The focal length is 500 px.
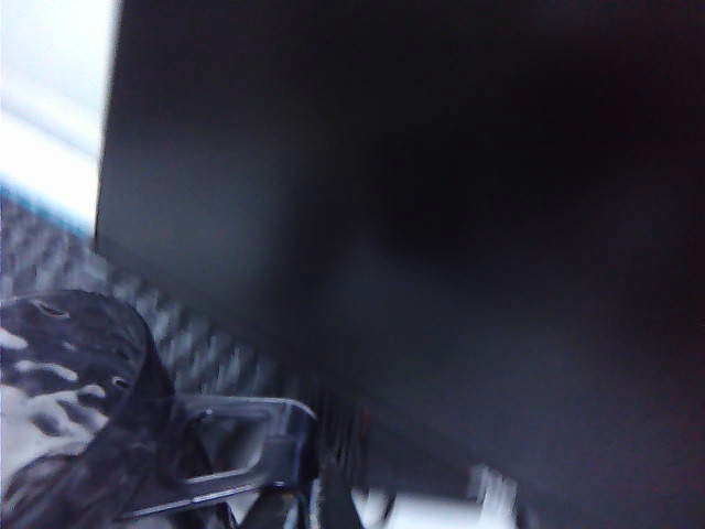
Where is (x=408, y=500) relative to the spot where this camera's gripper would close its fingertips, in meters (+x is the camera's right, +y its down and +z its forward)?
(0.042, 0.125, 0.246)

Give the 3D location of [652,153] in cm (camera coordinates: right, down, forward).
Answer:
(9.8, -3.6, 16.8)

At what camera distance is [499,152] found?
0.188 meters

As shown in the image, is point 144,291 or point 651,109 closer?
point 651,109

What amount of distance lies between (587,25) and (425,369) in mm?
160

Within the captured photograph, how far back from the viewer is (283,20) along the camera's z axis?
201 mm

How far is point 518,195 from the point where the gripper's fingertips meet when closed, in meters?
0.134

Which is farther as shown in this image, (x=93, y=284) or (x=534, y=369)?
(x=93, y=284)

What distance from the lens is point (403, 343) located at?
245mm

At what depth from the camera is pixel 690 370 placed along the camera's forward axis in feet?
0.640

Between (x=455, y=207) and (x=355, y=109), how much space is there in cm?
5.7

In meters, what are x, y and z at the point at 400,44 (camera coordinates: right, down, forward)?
(0.015, -0.081, 0.186)

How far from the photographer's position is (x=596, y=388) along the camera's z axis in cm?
21.4

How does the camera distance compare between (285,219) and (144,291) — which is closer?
(285,219)

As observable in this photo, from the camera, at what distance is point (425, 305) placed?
23.0 cm

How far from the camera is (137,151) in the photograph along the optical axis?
262mm

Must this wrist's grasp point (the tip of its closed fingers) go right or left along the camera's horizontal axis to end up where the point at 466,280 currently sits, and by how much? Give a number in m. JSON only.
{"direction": "right", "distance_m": 0.055}

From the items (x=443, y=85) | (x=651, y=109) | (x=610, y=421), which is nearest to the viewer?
(x=651, y=109)

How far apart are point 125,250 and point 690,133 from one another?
0.284 meters

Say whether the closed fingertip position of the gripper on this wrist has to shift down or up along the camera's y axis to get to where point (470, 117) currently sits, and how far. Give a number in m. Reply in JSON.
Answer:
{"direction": "up", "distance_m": 0.091}

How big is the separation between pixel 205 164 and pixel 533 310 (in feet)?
0.550

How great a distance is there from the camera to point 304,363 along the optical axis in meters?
0.281

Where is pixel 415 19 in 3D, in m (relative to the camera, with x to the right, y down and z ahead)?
(0.020, -0.087, 0.181)

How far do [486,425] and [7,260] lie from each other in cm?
34.0

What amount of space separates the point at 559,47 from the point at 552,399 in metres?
0.146

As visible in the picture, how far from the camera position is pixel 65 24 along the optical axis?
38.0cm

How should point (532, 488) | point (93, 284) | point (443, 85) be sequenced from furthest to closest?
point (93, 284) > point (532, 488) > point (443, 85)
